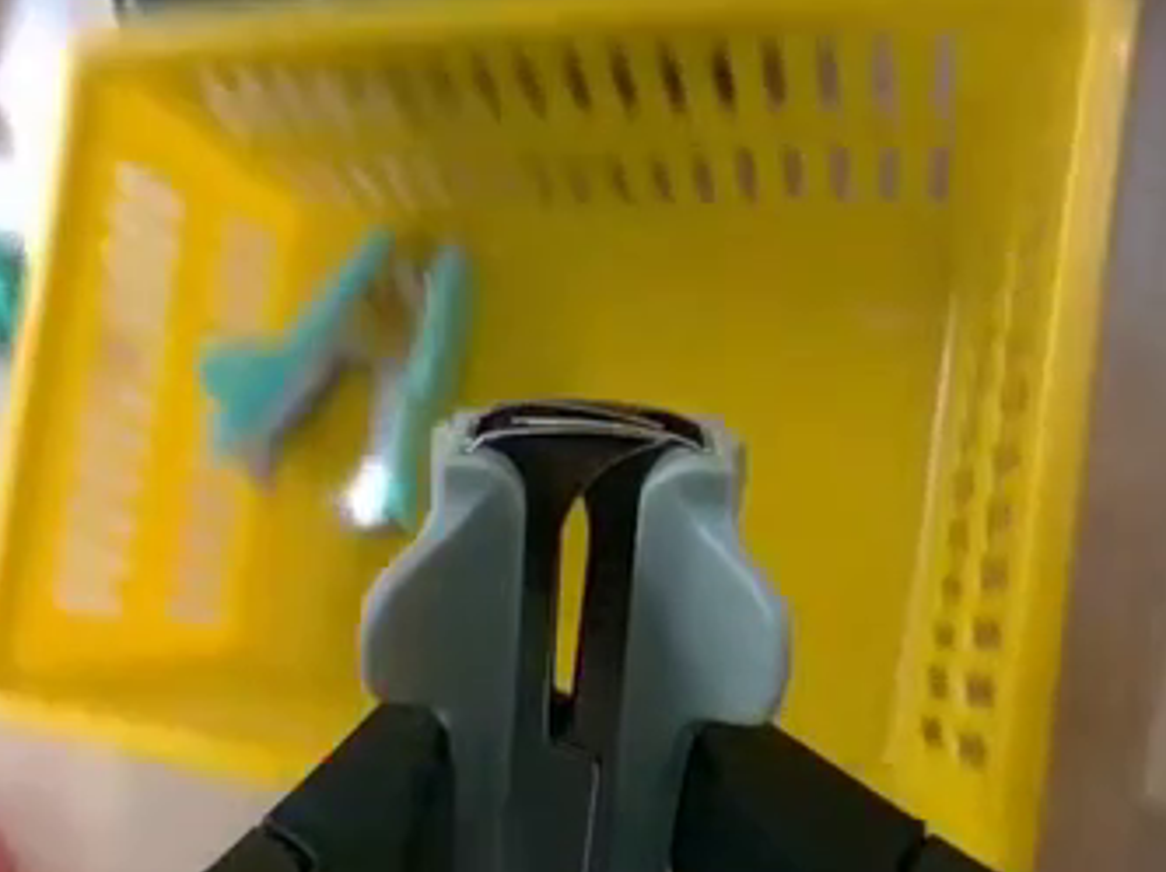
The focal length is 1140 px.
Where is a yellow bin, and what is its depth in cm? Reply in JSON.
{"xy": [751, 155], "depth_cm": 17.4}
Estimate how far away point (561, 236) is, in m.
0.21
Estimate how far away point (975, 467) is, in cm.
16.2
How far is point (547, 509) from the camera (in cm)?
9.1
